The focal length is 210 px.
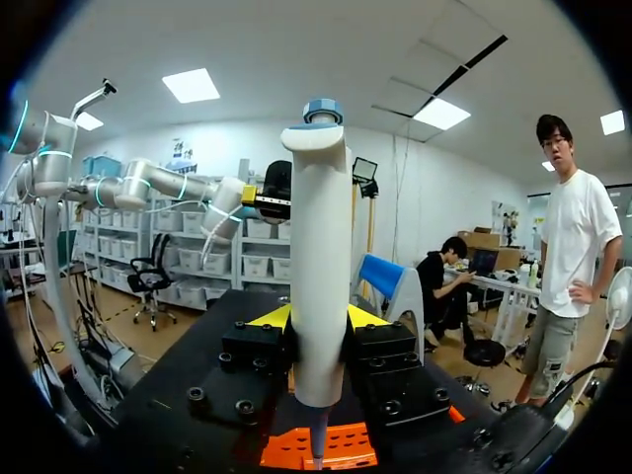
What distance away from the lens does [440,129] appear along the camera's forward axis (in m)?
2.43

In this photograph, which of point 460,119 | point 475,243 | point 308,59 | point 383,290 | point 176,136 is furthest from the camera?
point 475,243

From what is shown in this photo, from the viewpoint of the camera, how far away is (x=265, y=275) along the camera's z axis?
212.7cm

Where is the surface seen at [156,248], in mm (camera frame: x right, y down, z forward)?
(-1768, 192, 1740)

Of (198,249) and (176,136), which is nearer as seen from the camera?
(198,249)

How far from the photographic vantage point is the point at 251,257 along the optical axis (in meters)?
2.08

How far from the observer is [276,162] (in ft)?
1.26

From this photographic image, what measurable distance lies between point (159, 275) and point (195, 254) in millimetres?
498

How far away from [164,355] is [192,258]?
6.359 ft

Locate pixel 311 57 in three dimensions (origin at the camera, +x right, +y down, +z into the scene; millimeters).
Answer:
(-78, -1589, 1429)

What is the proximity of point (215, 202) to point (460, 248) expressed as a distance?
1927 millimetres

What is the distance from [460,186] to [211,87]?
4058mm

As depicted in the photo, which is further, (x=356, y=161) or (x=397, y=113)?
(x=397, y=113)

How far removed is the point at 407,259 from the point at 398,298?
279.9 centimetres

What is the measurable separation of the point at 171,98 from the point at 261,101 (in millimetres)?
1267

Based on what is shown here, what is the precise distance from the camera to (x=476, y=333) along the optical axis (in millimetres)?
1679

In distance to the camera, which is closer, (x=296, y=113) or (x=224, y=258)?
(x=224, y=258)

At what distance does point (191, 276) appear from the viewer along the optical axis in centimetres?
229.0

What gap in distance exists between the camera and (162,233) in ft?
5.84

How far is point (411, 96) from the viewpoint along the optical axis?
184.2cm

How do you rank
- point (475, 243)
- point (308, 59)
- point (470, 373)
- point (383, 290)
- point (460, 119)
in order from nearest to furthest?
point (383, 290), point (470, 373), point (308, 59), point (460, 119), point (475, 243)

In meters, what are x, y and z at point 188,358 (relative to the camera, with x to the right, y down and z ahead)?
(-0.323, 0.314, 0.361)

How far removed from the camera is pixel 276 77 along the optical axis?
1729 mm
